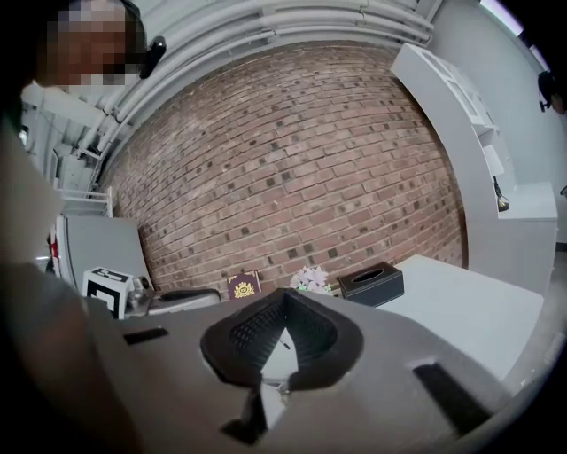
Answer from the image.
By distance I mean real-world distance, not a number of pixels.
[INFO] point-to-point distance point [370, 297]–point [339, 183]: 48.5 cm.
[INFO] true distance point [284, 292] to point [398, 213]: 74.0 cm.
[INFO] depth to point [322, 316]: 6.5 cm.
[INFO] point [370, 297] distance from lens: 35.9 cm.
[INFO] point [284, 292] distance to camera: 10.0 cm.
[INFO] point [398, 213] distance from lens: 56.0 cm.
[INFO] point [286, 183] camera range: 61.5 cm.
[INFO] camera-to-point [215, 116] distance: 65.6 cm.
